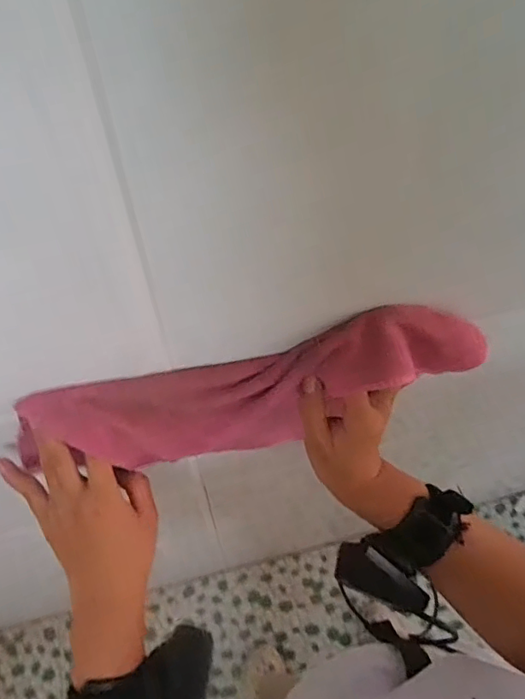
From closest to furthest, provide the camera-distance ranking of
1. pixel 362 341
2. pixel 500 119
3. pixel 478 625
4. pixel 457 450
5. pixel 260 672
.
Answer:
pixel 362 341 < pixel 478 625 < pixel 500 119 < pixel 260 672 < pixel 457 450

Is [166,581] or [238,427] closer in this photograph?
[238,427]

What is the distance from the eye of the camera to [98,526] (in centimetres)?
33.8

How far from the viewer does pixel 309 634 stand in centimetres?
119.6

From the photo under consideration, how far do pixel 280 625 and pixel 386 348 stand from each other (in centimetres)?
108.7

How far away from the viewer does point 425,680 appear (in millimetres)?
391

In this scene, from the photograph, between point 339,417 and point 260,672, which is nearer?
point 339,417

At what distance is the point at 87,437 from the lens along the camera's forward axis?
33.0cm

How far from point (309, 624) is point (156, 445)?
102.7 cm

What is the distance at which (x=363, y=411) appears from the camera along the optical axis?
0.343 metres

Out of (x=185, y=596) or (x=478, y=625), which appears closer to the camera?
(x=478, y=625)

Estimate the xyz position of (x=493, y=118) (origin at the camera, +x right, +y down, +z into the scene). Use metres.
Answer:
(0.389, -0.389, 0.877)

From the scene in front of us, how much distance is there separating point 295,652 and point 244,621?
132 millimetres

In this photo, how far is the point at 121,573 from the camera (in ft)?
1.116

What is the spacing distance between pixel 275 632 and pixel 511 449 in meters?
0.785

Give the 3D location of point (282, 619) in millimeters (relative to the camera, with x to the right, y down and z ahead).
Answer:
(47, 629, 1210)

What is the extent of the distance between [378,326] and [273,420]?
121 millimetres

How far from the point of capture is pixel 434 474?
4.594ft

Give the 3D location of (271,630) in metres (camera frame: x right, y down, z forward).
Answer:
(0.021, 0.646, 1.199)

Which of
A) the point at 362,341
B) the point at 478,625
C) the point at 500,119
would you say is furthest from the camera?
the point at 500,119

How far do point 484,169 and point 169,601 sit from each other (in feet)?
3.863

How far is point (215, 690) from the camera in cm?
114.1

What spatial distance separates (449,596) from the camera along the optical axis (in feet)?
1.234
